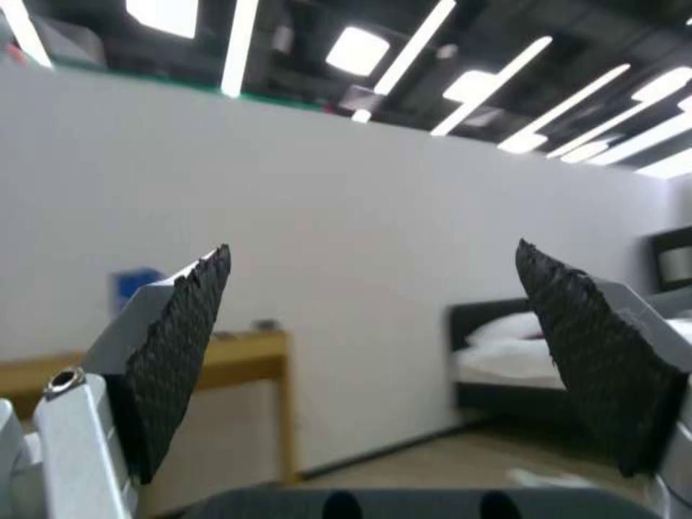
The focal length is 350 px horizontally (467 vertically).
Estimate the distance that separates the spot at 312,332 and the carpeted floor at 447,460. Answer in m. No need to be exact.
~1.2 m
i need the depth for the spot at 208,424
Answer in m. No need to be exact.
~2.2 m
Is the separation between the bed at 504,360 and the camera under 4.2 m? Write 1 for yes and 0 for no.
1
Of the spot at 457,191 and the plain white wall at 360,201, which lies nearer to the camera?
The plain white wall at 360,201
